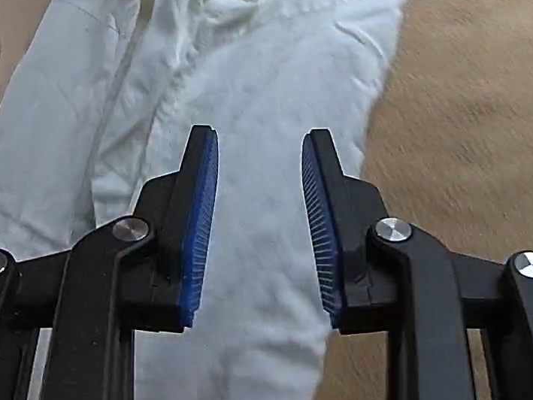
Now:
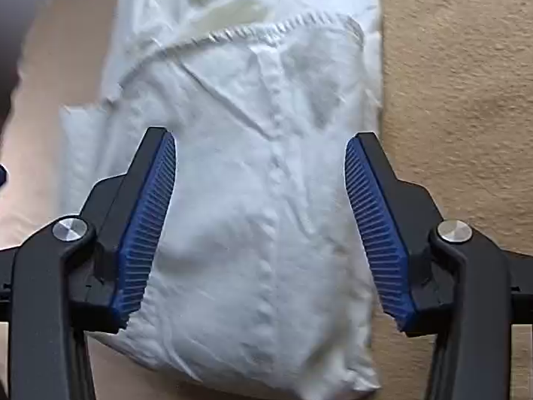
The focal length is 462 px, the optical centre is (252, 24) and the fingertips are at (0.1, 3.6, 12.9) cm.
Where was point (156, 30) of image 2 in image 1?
out of view
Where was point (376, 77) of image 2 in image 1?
[390, 54]
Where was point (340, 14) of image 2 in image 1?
out of view
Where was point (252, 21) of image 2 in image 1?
out of view
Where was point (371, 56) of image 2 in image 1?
[389, 33]
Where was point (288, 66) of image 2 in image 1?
[312, 18]
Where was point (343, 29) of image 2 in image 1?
[369, 6]
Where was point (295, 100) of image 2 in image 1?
[315, 48]
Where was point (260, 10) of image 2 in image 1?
out of view
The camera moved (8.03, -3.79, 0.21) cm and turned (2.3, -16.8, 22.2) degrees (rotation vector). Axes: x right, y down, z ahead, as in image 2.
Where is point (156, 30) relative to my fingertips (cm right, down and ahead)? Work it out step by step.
Same point in image 1: out of view, so can't triangulate
Depth ≈ 33.0 cm
Right of the camera = (x − centre x) × depth / focal length = (156 − 252) × 33.0 / 462 = -6.9 cm
Down from the camera = (y − centre y) × depth / focal length = (30 − 24) × 33.0 / 462 = 0.4 cm
From the fingertips = (right, down, depth) − fingertips = (-6.9, 0.4, 33.0) − (0.1, 3.6, 12.9) = (-7.0, -3.2, 20.1) cm
Would closing now pinch that exact spot? no
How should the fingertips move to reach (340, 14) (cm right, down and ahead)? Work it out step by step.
Same point in image 1: out of view, so can't triangulate
Depth ≈ 20.6 cm
Right of the camera = (x − centre x) × depth / focal length = (340 − 252) × 20.6 / 462 = 3.9 cm
Down from the camera = (y − centre y) × depth / focal length = (14 − 24) × 20.6 / 462 = -0.4 cm
From the fingertips = (right, down, depth) − fingertips = (3.9, -0.4, 20.6) − (0.1, 3.6, 12.9) = (3.8, -4.0, 7.7) cm
Would closing now pinch that exact spot? no
